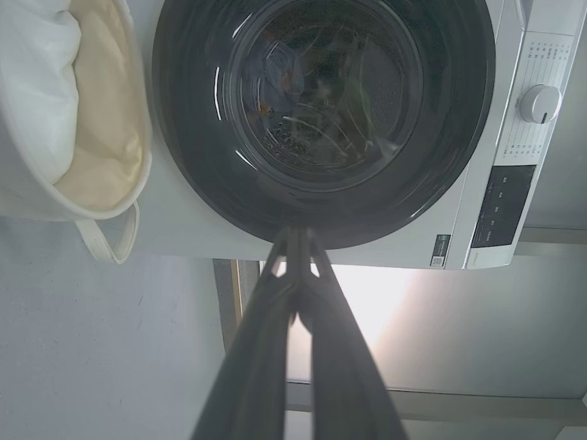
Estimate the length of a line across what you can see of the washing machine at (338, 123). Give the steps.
Physical size ~ 60.6 cm
Opposite edges: (153, 123), (554, 123)
Size in pixels = 554 - 153 = 401 px
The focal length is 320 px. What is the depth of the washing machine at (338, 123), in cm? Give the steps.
Distance from the camera = focal length * physical size / size in pixels = 320 * 60.6 / 401 = 48.4 cm
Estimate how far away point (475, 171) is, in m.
0.49
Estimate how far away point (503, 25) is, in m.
0.41
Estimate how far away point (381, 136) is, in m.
0.50
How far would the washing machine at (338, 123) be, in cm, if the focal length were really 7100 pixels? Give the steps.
Distance from the camera = focal length * physical size / size in pixels = 7100 * 60.6 / 401 = 1073.0 cm
